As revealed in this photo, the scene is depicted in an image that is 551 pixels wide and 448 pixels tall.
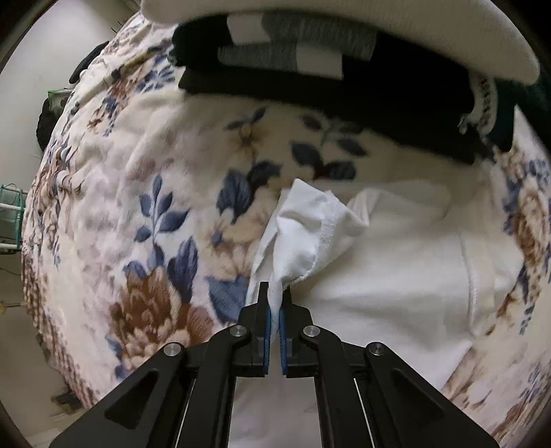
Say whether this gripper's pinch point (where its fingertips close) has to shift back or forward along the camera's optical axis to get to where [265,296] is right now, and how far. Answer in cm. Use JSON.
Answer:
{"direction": "back", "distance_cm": 2.6}

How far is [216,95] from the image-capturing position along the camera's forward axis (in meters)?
0.161

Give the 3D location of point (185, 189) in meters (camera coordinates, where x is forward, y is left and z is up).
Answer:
(0.157, 0.069, 0.036)

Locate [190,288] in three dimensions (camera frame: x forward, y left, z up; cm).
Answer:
(15.2, 6.3, -4.1)

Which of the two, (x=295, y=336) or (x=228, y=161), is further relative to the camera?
(x=228, y=161)

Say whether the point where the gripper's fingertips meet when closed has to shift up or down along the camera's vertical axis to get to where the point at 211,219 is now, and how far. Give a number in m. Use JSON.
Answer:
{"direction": "up", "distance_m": 0.048}

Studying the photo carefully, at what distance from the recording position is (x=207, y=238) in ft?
0.496

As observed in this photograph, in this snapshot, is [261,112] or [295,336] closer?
[295,336]

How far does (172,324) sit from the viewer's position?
155 mm

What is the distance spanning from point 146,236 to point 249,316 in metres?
0.130

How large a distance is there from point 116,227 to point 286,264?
178 millimetres

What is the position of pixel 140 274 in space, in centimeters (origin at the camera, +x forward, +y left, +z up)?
(16.4, 12.0, -3.6)

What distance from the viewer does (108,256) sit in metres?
0.174

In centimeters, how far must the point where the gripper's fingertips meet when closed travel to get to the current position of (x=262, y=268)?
1.8

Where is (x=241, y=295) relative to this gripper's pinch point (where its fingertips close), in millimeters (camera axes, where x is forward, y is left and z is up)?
(14, 23, -6)

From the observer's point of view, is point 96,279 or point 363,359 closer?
point 363,359

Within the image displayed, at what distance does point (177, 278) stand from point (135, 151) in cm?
13.8

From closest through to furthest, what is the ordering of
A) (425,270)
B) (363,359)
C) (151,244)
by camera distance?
(363,359) < (425,270) < (151,244)

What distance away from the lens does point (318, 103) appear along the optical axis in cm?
13.1

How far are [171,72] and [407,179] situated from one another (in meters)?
0.274

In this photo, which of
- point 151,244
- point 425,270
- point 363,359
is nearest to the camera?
point 363,359

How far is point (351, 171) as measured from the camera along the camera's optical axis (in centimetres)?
13.7

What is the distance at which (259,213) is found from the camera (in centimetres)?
14.5

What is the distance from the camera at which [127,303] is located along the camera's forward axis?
167 millimetres

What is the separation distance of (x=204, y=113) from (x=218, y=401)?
0.200m

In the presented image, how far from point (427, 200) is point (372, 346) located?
118 millimetres

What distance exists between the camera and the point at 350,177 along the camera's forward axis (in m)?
0.136
